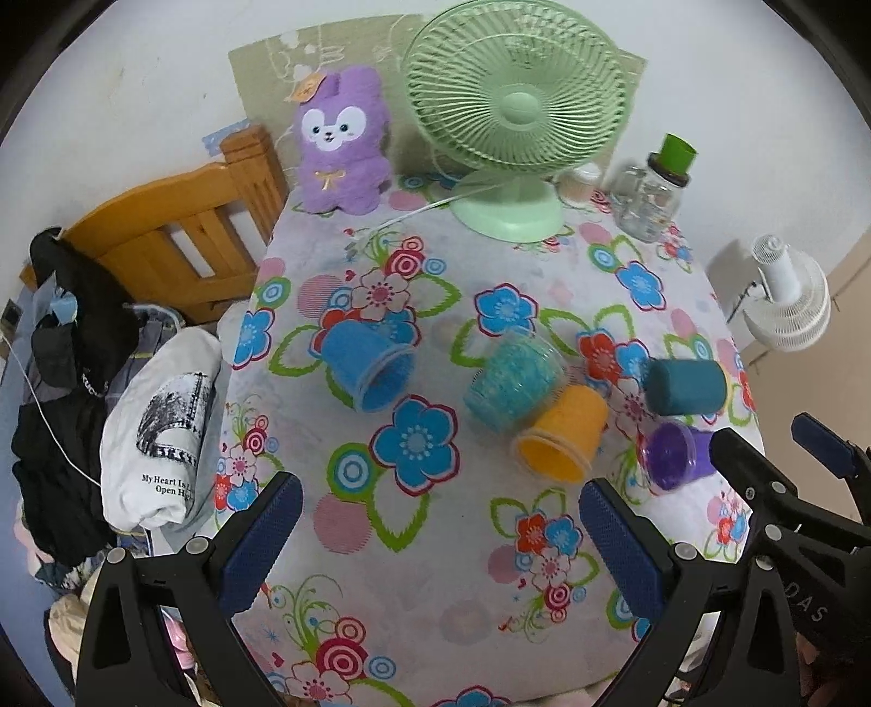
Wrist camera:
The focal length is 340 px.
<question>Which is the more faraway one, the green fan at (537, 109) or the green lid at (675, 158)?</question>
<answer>green lid</answer>
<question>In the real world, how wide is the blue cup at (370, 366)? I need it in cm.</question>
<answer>5.9</answer>
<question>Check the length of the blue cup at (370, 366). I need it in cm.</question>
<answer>9.2</answer>
